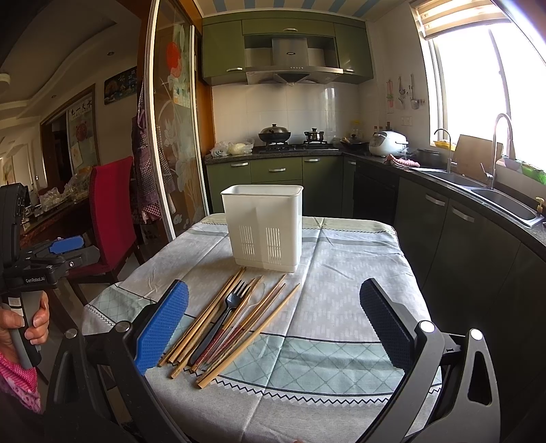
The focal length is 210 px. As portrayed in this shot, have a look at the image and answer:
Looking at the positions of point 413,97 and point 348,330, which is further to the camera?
point 413,97

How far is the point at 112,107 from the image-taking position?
1.868 m

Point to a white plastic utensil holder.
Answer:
[264,227]

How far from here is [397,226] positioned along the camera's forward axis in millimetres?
1087

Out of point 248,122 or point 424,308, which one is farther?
point 248,122

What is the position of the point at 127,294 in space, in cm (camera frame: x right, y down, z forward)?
(-29.3, 14.3, 33.8)

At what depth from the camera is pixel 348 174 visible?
1.757m

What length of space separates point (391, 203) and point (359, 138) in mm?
1151

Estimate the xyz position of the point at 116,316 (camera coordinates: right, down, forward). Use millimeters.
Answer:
(-292, 172, 289)

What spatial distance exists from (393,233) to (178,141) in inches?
52.69

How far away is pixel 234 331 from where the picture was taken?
274 millimetres

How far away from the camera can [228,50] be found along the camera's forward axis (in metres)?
1.475

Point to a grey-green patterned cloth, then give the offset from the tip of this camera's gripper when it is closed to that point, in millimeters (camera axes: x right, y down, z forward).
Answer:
[341, 290], offset (122, 78, 214)

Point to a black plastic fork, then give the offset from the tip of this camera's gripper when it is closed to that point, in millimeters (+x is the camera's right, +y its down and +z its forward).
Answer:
[228,308], offset (-68, 96, 180)

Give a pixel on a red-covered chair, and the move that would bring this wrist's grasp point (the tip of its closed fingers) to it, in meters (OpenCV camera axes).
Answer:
(111, 211), offset (-0.887, -0.110, 0.789)

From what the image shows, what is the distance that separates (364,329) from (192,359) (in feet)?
0.804

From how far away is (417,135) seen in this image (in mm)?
1346

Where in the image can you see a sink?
(504, 201)

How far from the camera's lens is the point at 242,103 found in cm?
204.9

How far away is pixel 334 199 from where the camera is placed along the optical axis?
6.554 ft

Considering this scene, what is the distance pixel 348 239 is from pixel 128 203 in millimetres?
1303

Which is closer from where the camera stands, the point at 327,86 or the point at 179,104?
the point at 179,104
